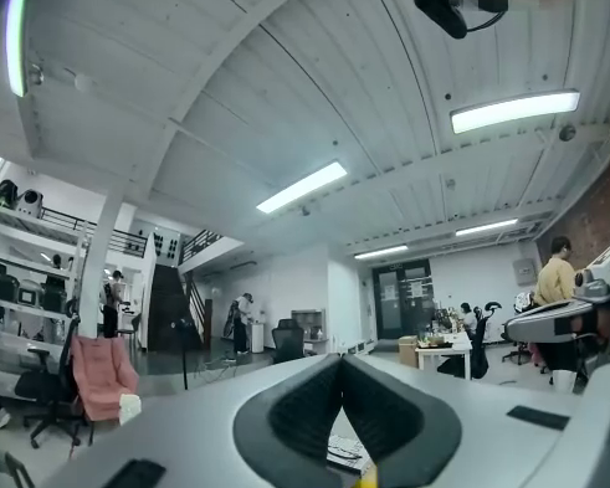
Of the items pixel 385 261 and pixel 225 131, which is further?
pixel 385 261

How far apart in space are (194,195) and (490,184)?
445.2cm

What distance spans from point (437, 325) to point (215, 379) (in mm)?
3813

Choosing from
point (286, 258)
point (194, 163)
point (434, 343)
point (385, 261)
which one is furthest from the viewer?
point (385, 261)

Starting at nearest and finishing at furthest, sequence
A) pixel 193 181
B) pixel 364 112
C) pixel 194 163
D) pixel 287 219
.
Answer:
pixel 364 112
pixel 194 163
pixel 193 181
pixel 287 219

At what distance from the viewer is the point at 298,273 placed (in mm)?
4279

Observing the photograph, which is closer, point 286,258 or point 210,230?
point 210,230

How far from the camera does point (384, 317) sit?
4931mm

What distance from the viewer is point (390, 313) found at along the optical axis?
4.853m

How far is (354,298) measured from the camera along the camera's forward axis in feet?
14.465

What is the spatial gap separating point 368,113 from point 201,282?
763.9cm

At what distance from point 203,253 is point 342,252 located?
3.945 m

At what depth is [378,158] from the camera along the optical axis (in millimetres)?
1962

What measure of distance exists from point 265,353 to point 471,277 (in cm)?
562.3

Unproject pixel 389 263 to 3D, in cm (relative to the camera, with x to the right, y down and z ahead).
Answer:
(248.3, 57.2, 515.6)

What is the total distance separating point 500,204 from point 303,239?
4.036 m

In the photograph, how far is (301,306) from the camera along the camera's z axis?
399.9cm

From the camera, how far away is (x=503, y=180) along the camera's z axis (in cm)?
178.9

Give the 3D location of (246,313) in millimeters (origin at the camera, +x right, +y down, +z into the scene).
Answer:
(-1450, 1657, 4380)

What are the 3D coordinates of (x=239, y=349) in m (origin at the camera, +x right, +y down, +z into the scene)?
(-1.623, 2.437, 4.026)

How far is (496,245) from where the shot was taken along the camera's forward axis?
3.475m

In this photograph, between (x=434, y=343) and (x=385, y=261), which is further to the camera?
(x=385, y=261)

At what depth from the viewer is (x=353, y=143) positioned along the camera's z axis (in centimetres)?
181.3
